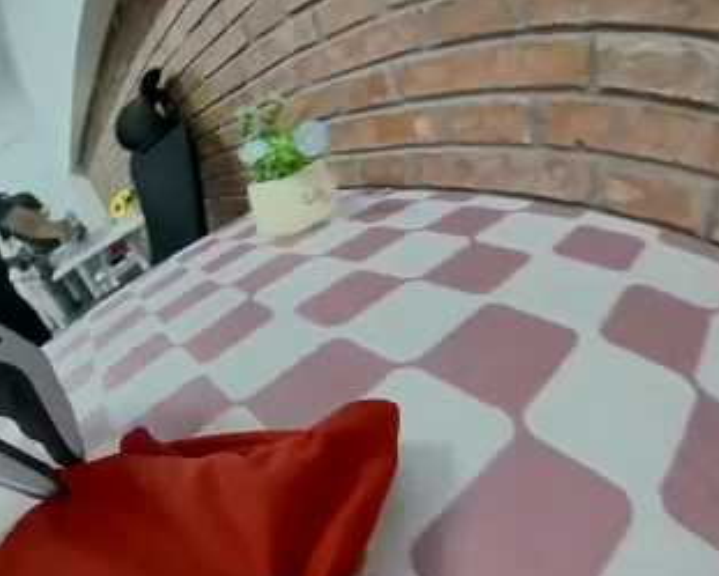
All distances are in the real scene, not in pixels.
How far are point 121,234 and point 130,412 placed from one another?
1.533m

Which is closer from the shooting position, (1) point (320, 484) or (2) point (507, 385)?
(1) point (320, 484)

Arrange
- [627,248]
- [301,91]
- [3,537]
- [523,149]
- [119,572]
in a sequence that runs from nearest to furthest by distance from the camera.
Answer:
1. [119,572]
2. [3,537]
3. [627,248]
4. [523,149]
5. [301,91]

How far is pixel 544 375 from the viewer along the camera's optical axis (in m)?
0.177

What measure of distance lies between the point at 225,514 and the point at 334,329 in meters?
0.163

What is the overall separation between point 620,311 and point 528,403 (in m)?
0.111

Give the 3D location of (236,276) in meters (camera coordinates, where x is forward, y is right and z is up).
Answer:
(0.413, -0.144, 0.019)

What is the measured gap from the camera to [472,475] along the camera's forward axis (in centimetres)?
13.3

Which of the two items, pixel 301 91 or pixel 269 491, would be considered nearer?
pixel 269 491

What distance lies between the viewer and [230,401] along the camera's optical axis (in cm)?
21.3

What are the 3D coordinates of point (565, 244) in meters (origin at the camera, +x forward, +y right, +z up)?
(0.306, 0.180, 0.047)

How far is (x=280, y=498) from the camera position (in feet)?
0.337

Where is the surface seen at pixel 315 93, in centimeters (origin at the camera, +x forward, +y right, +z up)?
(58.6, -6.4, 32.2)

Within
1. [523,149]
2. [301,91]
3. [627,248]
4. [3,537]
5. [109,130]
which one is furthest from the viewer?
[109,130]

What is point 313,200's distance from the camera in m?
0.490

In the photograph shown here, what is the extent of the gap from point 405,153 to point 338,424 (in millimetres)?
472

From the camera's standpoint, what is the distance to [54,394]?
16.6cm

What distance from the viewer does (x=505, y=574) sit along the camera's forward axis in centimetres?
9.3

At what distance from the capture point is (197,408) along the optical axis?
0.703ft

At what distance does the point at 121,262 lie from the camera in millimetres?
1537

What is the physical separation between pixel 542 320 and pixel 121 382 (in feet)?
1.139

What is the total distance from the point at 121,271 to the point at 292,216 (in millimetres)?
1497
